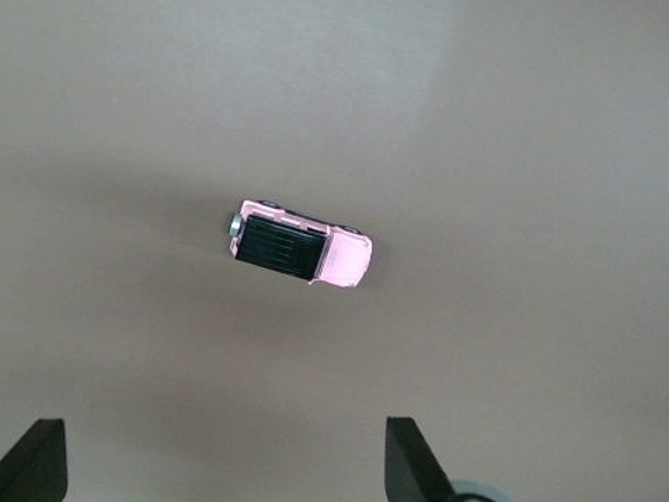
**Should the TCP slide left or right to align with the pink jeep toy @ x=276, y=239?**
right

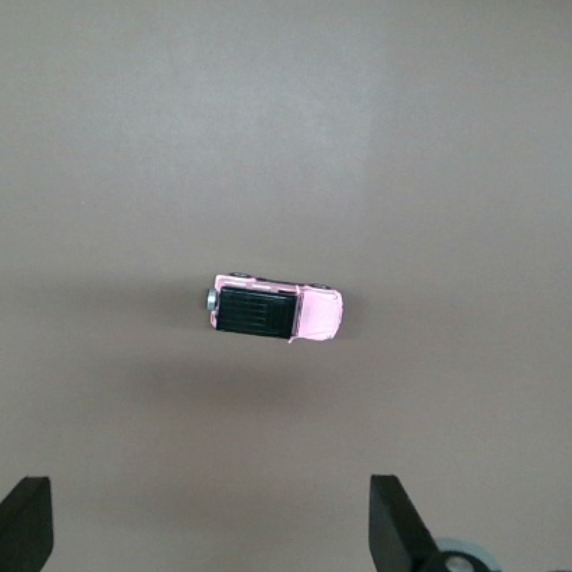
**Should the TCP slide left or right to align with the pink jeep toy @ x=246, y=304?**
right

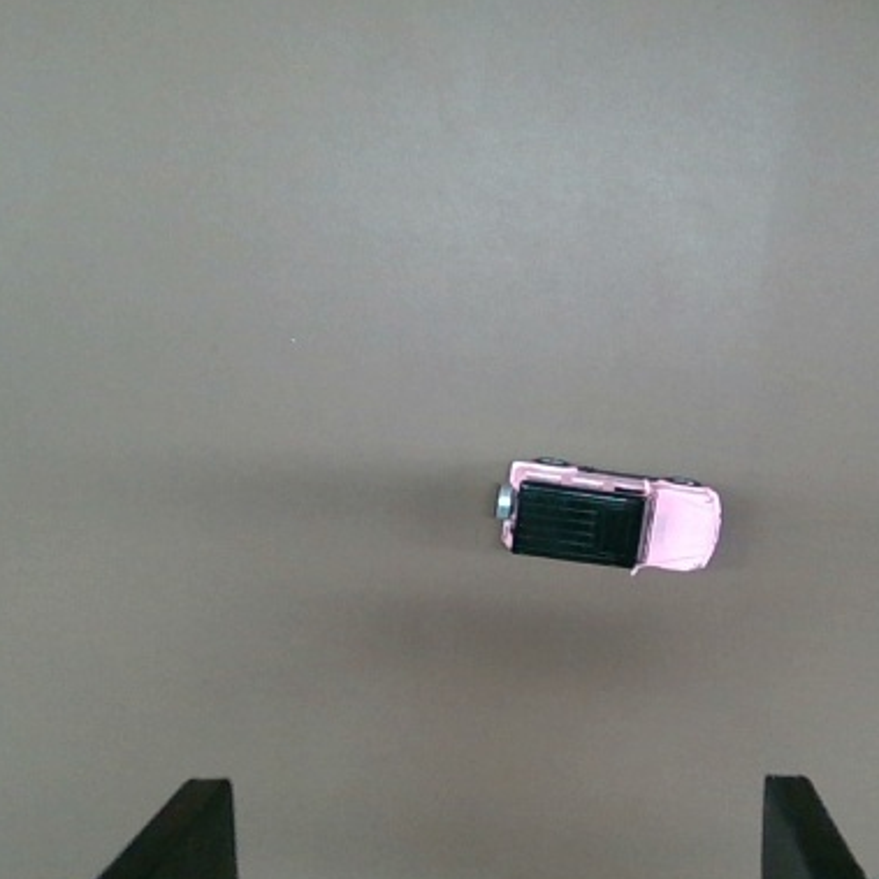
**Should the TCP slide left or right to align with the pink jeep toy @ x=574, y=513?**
right

